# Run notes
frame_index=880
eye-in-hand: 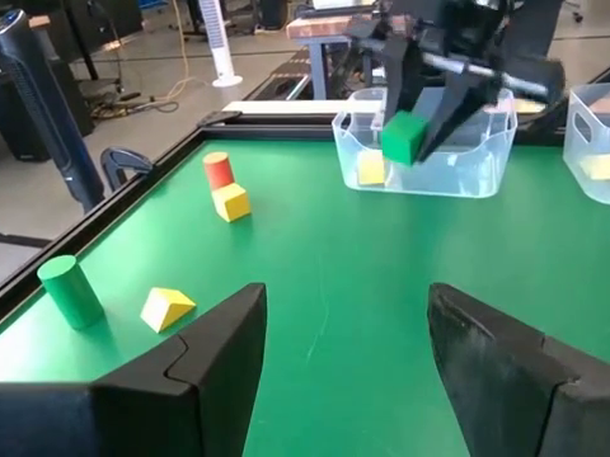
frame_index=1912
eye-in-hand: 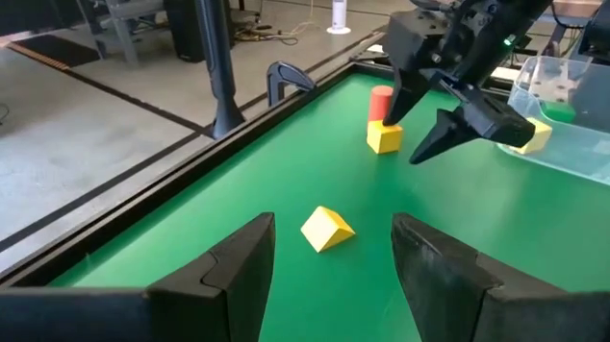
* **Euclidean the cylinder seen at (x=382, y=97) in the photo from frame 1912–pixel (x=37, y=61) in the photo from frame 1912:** 4178 mm
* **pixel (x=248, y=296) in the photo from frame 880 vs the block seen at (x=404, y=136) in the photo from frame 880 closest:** pixel (x=248, y=296) in the photo from frame 880
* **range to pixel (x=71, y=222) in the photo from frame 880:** 2260 mm
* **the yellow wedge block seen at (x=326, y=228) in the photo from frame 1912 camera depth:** 266 mm
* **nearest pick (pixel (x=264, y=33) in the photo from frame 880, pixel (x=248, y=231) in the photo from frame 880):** pixel (x=248, y=231) in the photo from frame 880
